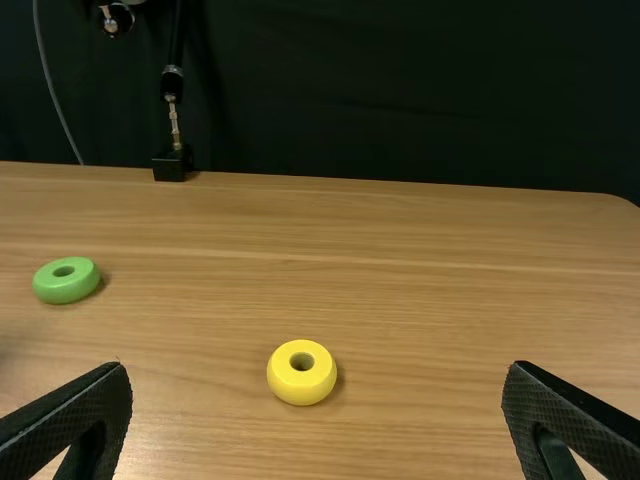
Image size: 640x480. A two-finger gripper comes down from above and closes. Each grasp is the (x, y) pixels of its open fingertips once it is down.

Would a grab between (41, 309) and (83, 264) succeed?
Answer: Yes

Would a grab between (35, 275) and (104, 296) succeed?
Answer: Yes

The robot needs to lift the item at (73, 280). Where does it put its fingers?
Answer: [[22, 300], [112, 272]]

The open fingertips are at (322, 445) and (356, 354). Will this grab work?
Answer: No

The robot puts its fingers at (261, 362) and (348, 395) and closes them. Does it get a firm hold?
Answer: Yes

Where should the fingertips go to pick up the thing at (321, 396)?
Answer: [[252, 377], [351, 381]]

